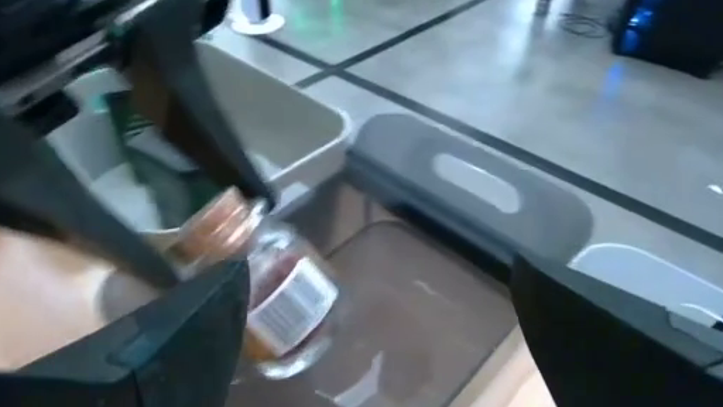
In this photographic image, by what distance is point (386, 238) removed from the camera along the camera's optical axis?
31.8 centimetres

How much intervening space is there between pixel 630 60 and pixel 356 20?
4.837 ft

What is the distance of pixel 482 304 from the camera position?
279 mm

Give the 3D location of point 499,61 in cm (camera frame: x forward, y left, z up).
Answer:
(233.2, -68.7, 71.2)

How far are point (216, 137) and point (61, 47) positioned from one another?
0.189ft

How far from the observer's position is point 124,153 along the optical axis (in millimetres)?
339

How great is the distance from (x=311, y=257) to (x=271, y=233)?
1.7cm

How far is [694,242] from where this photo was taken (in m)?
1.45

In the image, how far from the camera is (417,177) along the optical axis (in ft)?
0.98

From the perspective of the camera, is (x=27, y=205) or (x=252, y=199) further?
(x=252, y=199)

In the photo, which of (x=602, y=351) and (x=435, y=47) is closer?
(x=602, y=351)

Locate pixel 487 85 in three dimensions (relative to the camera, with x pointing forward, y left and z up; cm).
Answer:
(216.3, -58.5, 54.9)

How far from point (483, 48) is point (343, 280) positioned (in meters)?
2.41

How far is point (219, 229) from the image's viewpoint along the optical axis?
0.14 m

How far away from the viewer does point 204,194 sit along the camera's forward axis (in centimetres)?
24.9

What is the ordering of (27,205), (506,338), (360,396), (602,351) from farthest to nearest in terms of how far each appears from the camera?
(506,338), (360,396), (27,205), (602,351)

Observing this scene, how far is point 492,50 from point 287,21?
3.942 feet

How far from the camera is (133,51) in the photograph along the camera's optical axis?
15.4 centimetres

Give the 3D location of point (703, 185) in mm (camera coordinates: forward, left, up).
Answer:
(1636, -1178, 61)

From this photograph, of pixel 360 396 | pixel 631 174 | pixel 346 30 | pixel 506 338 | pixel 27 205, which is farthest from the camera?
pixel 346 30

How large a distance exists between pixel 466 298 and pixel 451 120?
68.35 inches

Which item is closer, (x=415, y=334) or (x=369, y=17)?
(x=415, y=334)

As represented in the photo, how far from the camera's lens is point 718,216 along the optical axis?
5.004ft
